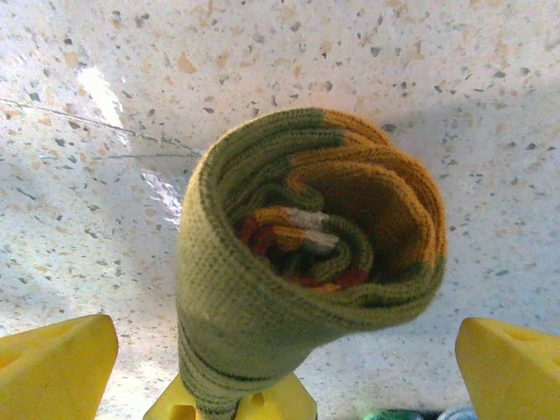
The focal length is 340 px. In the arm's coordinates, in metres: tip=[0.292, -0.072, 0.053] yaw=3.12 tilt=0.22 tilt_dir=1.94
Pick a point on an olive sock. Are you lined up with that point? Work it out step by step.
Olive sock: at (306, 254)
Spot straight below the gripper: (275, 227)
Gap right in the picture ≈ 0.008 m
Gap up in the picture ≈ 0.019 m (measured parallel to the ground, though from here the point appears below the landing spot)
Picture right, in the arm's axes = (cos(yaw), sin(yaw)) = (cos(3.12), sin(3.12)) = (-1.000, 0.022)
Picture up, in the arm's axes = (-sin(yaw), cos(yaw)) = (-0.022, -1.000)
Move = gap right × picture right + gap up × picture up = 0.008 × (-1.000, 0.022) + 0.019 × (-0.022, -1.000) = (-0.008, -0.019) m
New position = tip + move = (0.292, -0.072) + (-0.008, -0.019) = (0.284, -0.091) m
Distance to move = √((-0.008)² + (-0.019)²) = 0.021 m
Lined up (within 0.02 m)? 0.021 ≥ 0.02, so no
